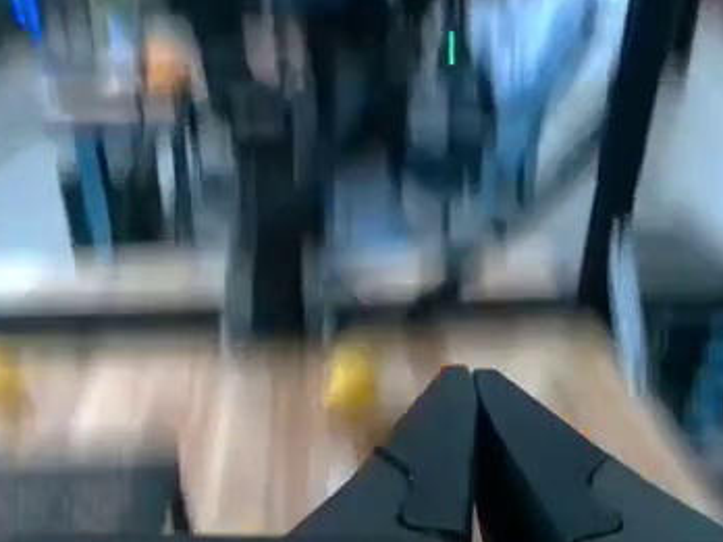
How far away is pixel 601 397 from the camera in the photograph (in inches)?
25.23

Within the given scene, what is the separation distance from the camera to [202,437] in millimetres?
597

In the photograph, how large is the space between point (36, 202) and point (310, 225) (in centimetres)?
298.8

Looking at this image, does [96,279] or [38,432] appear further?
[96,279]

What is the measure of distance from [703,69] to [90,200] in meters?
3.260

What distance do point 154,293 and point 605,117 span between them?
546mm

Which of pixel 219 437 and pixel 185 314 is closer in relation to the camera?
pixel 219 437

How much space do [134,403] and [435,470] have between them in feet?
2.028

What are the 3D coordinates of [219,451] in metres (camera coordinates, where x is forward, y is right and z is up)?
(0.580, -0.121, -0.155)

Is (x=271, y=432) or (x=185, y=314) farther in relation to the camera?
(x=185, y=314)

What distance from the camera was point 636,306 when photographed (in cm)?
71.3

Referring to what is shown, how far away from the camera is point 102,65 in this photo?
74.23 inches

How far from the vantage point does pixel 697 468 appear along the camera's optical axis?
0.551 meters

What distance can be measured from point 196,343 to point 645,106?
0.535m

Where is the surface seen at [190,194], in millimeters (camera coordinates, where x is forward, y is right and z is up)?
(2570, -632, 284)

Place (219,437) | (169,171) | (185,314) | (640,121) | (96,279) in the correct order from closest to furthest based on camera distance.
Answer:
(219,437) → (640,121) → (185,314) → (96,279) → (169,171)

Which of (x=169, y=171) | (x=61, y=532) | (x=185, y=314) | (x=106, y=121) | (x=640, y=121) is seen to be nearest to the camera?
(x=61, y=532)

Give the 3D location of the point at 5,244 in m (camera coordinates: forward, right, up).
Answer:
(2.860, -1.451, 0.108)

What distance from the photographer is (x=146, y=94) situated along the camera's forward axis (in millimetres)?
1763

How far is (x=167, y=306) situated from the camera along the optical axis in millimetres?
779

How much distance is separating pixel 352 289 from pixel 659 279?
38.1 cm

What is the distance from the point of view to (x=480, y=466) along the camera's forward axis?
84mm

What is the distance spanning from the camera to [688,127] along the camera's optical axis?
3.342 metres
